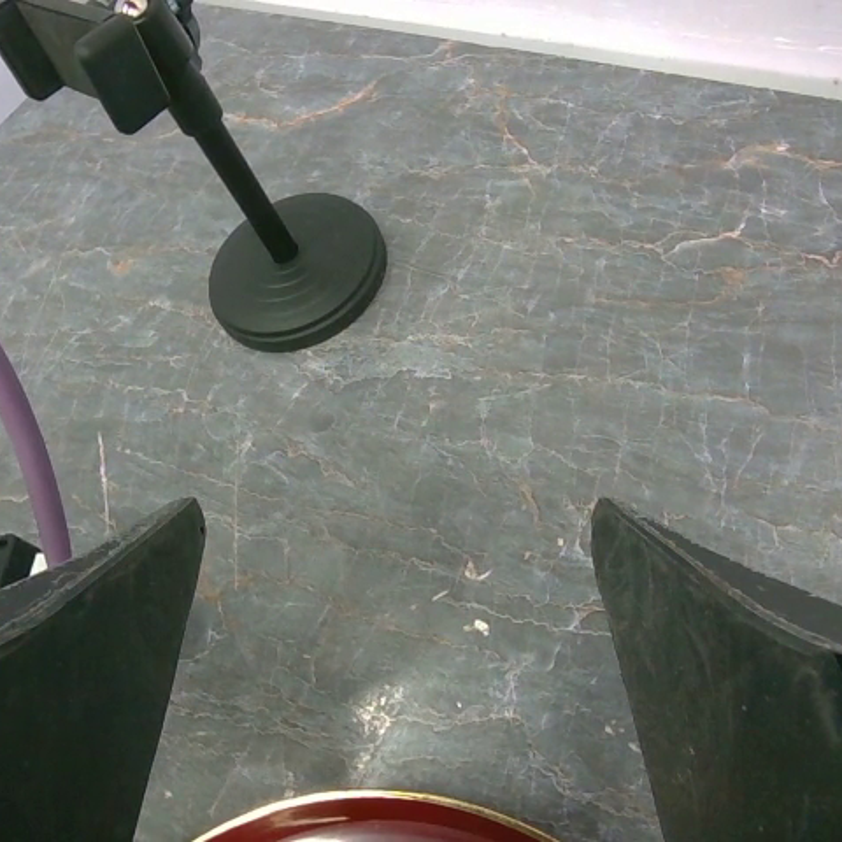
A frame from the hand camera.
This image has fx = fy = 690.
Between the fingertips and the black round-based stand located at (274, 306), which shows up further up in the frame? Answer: the black round-based stand located at (274, 306)
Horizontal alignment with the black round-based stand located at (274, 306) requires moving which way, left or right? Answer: left
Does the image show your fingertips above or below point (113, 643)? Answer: above
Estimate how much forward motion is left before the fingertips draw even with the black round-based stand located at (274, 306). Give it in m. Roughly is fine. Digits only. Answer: 0.23
